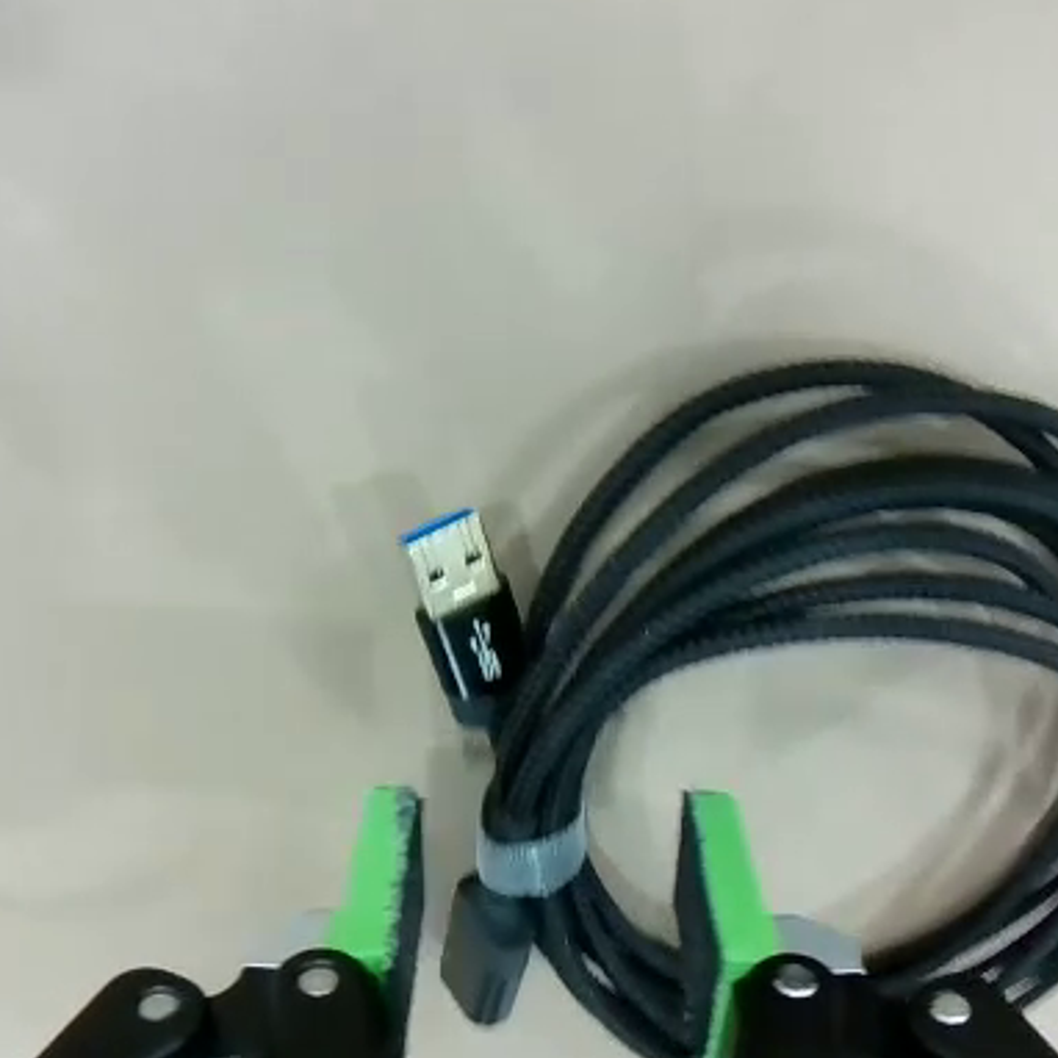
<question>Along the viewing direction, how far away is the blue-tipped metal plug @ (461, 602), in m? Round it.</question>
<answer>0.15 m.</answer>
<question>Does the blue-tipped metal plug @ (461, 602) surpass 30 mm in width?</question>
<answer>No.</answer>
